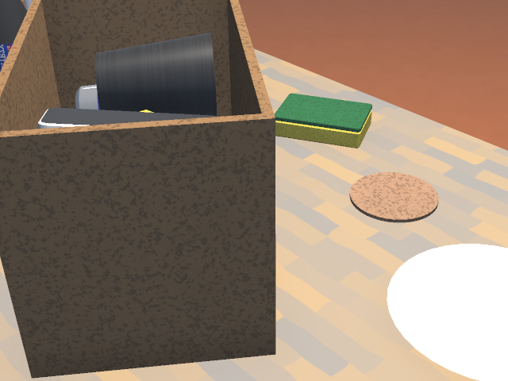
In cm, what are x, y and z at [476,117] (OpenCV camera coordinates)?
(75.5, -24.9, 246.2)

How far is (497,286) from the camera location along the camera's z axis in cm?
66.8

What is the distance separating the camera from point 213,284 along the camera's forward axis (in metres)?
0.559

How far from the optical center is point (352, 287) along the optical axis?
677 millimetres

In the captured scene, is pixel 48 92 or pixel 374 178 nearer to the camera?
pixel 48 92

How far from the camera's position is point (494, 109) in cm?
250.5

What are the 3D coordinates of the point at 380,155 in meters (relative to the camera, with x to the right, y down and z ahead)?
(0.154, -0.043, 0.885)

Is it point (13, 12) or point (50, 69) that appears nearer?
point (50, 69)

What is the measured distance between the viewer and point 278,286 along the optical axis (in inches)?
26.77

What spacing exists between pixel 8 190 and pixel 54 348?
0.489 feet

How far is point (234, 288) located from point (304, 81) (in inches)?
22.42

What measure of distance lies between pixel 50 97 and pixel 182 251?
0.906 feet

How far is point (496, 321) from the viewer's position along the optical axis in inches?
24.80

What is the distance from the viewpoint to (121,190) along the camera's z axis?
0.504m

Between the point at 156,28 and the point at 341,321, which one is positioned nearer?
the point at 341,321

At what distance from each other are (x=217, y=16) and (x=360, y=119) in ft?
0.814

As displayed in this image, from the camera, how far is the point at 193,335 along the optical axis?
1.917 feet

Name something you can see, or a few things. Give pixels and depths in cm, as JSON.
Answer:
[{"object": "coaster", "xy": [394, 197], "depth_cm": 79.8}]
